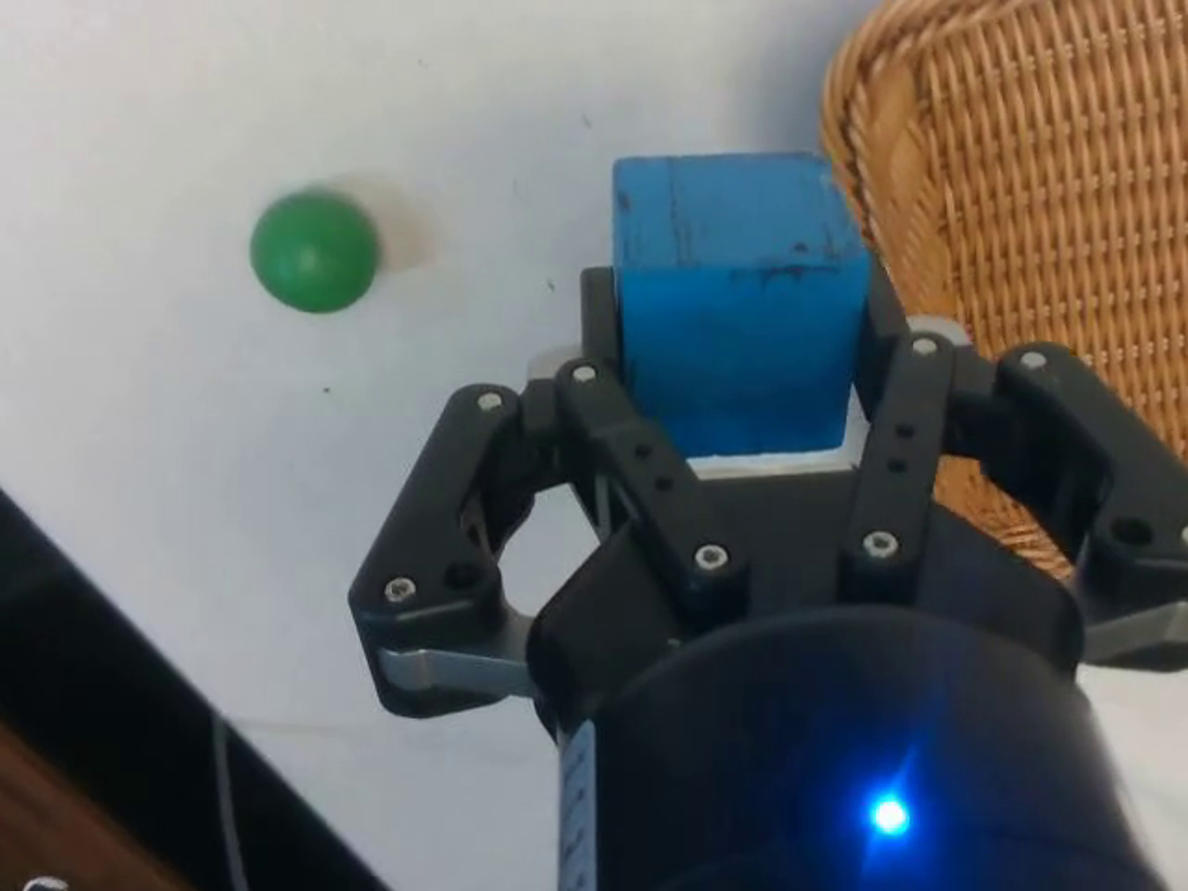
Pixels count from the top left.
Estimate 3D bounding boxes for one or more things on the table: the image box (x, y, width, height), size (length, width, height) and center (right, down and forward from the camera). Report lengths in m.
- green ball: [251, 191, 130, 123], [0.042, 0.030, 0.040], [-0.098, -0.074, 0.408] m

